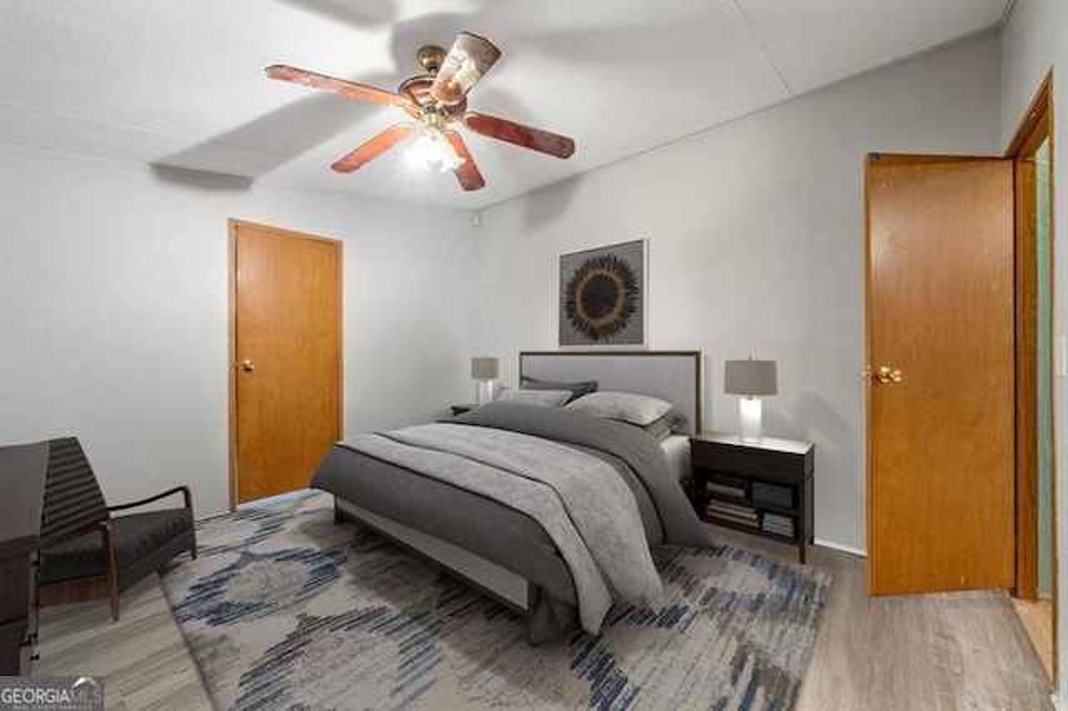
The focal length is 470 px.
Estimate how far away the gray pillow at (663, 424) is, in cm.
337.3
